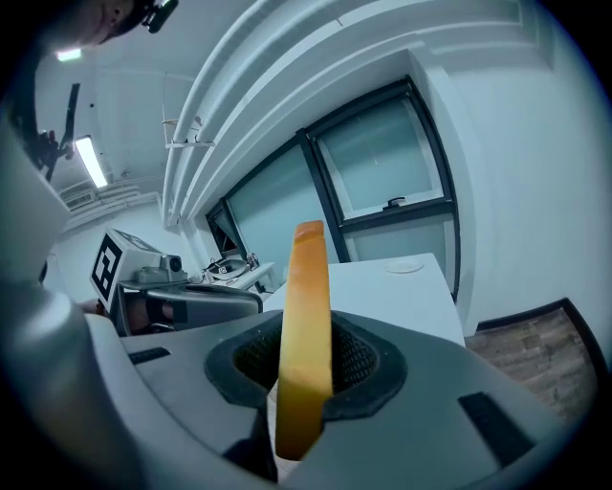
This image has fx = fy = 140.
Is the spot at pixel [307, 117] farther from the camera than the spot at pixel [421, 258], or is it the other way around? the spot at pixel [307, 117]
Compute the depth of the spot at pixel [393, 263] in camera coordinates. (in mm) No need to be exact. 632 mm
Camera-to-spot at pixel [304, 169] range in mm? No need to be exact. 1224 mm
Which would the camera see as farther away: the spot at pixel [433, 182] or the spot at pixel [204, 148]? the spot at pixel [204, 148]
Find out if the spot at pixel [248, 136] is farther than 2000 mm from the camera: no
